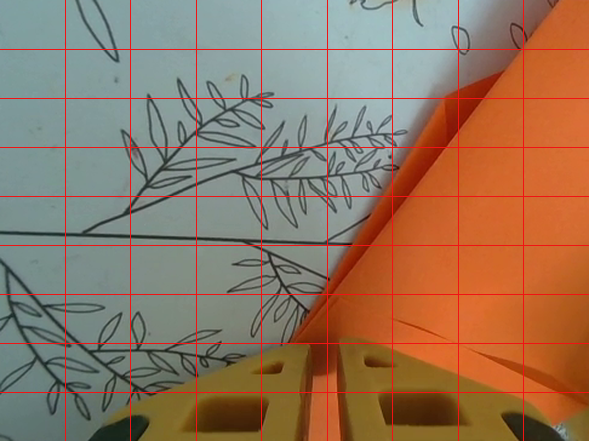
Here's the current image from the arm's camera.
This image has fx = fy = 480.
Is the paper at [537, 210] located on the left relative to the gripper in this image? No.
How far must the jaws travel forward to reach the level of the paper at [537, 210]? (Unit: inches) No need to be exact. Approximately 1 inch.
